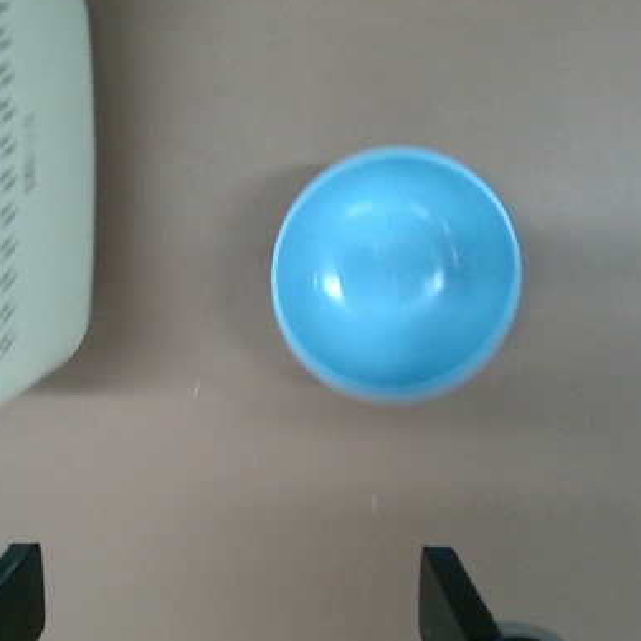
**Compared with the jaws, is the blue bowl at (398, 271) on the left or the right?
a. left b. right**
b

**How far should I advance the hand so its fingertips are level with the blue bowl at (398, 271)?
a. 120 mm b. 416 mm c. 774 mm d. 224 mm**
d

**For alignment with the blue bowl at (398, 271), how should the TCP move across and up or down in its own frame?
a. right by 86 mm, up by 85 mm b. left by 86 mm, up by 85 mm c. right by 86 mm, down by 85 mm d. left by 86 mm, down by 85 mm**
a

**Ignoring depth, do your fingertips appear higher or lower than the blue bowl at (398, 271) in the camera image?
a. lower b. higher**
a

